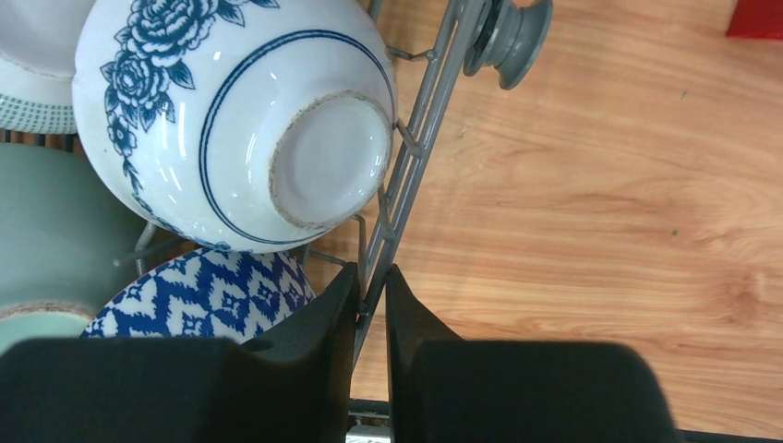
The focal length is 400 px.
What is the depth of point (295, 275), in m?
0.189
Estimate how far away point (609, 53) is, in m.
0.201
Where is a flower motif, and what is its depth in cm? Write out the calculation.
Location: (121, 136)
Edge pixels: (110, 112), (130, 153)
Size in the image = √((130 - 110)² + (153 - 112)²) = 46 px
True size ≈ 1.3 cm
Distance = focal length × true size / size in the image = 400 × 1.3 / 46 = 11.3 cm
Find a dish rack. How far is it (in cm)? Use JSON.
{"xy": [493, 31], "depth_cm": 11.2}
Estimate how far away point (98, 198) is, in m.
0.162
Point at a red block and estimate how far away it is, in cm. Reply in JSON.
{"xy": [757, 20], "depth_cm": 18.8}
